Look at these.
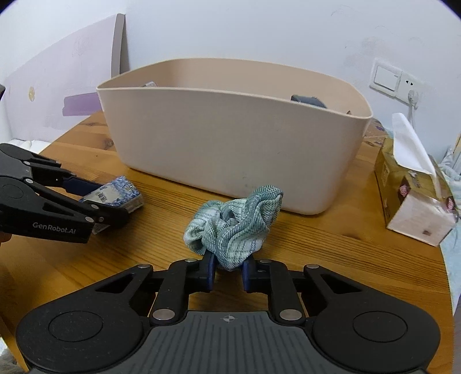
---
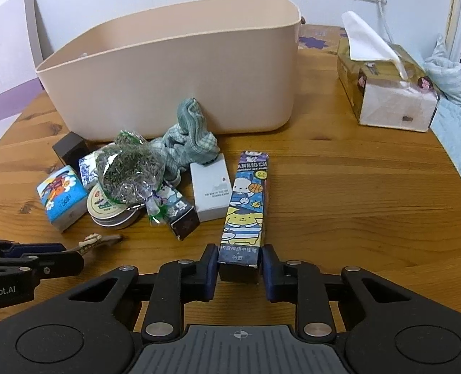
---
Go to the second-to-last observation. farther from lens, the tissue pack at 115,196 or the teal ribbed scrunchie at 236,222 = tissue pack
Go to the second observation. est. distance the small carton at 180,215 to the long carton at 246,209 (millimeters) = 60
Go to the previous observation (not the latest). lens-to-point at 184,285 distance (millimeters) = 76
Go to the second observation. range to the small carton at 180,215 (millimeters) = 191
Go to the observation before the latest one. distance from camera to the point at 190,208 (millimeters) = 221
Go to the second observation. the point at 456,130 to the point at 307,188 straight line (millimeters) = 409
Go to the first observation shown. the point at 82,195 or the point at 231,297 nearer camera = point at 231,297
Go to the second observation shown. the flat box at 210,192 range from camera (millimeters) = 215
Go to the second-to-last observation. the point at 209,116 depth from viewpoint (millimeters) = 153
